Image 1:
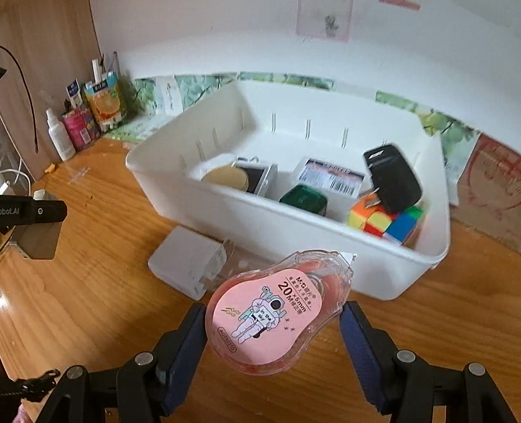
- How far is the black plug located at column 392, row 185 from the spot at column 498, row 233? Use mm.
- 245 millimetres
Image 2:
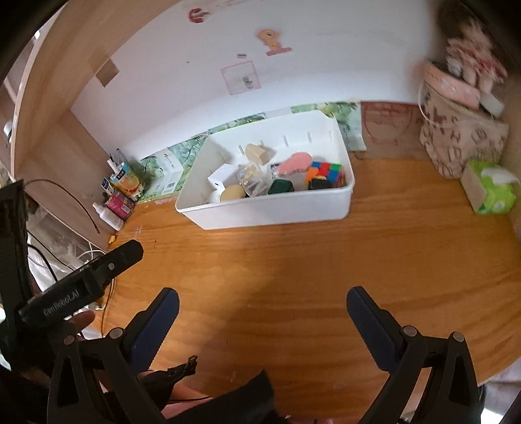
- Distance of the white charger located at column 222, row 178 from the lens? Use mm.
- 418 millimetres
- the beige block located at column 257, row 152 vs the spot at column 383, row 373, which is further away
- The beige block located at column 257, row 152
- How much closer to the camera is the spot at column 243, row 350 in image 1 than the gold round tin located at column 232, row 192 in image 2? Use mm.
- 298 millimetres
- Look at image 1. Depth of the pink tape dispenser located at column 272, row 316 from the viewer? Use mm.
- 101 millimetres
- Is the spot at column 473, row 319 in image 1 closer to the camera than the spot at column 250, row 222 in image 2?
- Yes
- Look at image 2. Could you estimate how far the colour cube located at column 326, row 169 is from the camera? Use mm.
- 326 millimetres
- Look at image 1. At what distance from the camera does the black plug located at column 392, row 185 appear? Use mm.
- 184 millimetres
